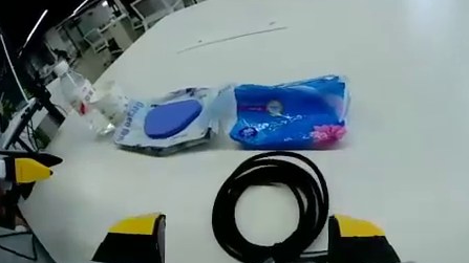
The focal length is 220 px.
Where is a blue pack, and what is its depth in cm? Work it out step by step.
Position in the image: (300, 114)
Edge pixels: (237, 114), (348, 111)
Size in pixels = √((348 - 237)² + (114 - 111)²) = 111 px
True size ≈ 12.9 cm
Distance = focal length × true size / size in pixels = 220 × 12.9 / 111 = 25.6 cm
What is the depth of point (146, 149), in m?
0.317
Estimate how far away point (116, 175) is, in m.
0.297
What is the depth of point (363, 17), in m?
0.391
